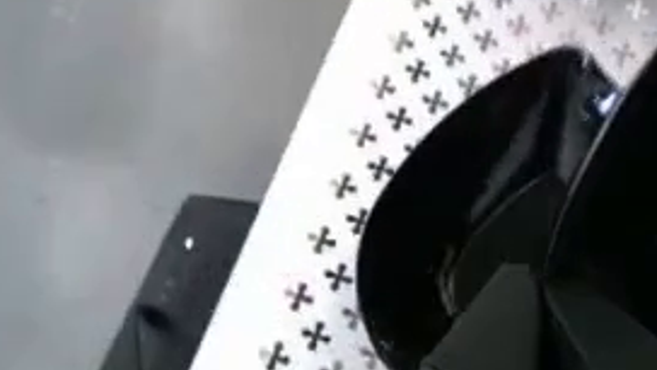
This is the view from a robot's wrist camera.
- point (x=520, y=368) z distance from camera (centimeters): 7
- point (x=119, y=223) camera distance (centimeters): 135
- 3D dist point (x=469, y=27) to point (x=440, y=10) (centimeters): 1
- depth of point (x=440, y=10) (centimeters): 23
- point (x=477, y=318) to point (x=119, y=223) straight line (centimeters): 131
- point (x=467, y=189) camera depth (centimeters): 19
